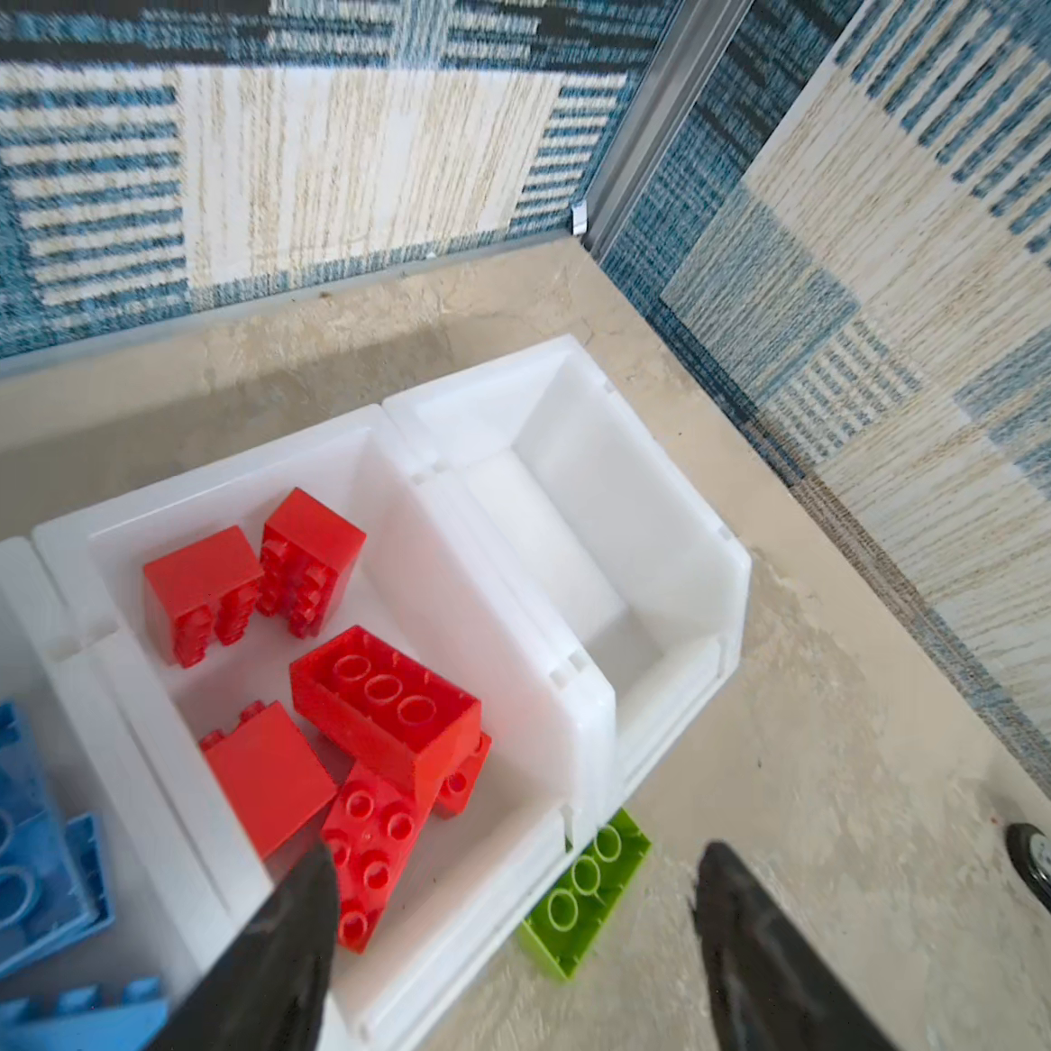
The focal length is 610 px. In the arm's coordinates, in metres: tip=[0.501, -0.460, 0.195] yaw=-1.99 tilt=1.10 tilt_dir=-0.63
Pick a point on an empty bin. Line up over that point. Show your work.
Empty bin: pixel (667, 562)
Where the gripper would land: (334, 926)
Gap right in the picture ≈ 0.138 m
Gap up in the picture ≈ 0.149 m
Picture right, in the arm's axes = (cos(yaw), sin(yaw)) = (cos(-1.99), sin(-1.99)) = (-0.407, -0.913)
Picture up, in the arm's axes = (-sin(yaw), cos(yaw)) = (0.913, -0.407)
Move = gap right × picture right + gap up × picture up = 0.138 × (-0.407, -0.913) + 0.149 × (0.913, -0.407) = (0.080, -0.187) m
Target = tip + move = (0.501, -0.460) + (0.080, -0.187) = (0.581, -0.647) m
Distance to move = √(0.080² + (-0.187)²) = 0.203 m
Lined up to begin with (within 0.02 m)? 0.203 ≥ 0.02, so no
